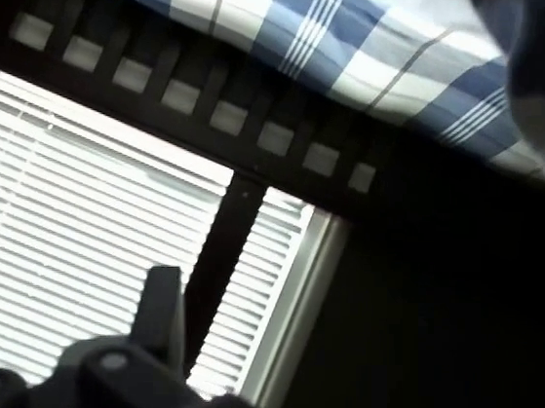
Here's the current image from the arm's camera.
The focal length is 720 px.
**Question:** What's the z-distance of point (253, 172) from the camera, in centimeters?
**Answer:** 147.6 centimeters.

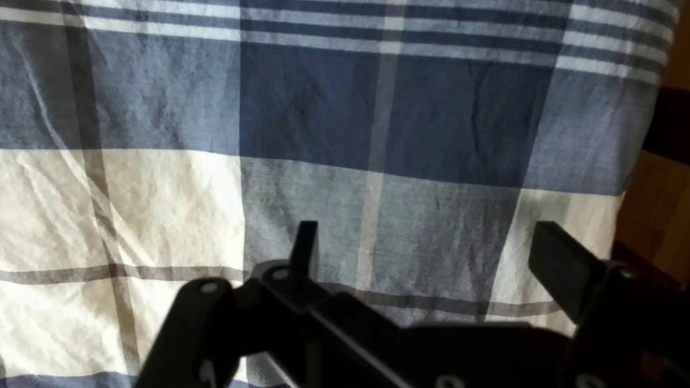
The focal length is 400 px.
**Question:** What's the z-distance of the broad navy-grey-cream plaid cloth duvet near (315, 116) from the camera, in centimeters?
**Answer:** 21.2 centimeters.

